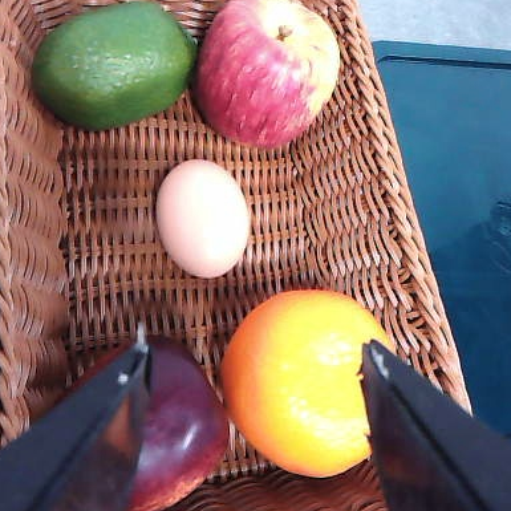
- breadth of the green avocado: 0.053 metres.
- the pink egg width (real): 0.043 metres.
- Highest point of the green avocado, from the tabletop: 0.067 metres.
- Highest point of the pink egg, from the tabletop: 0.050 metres.
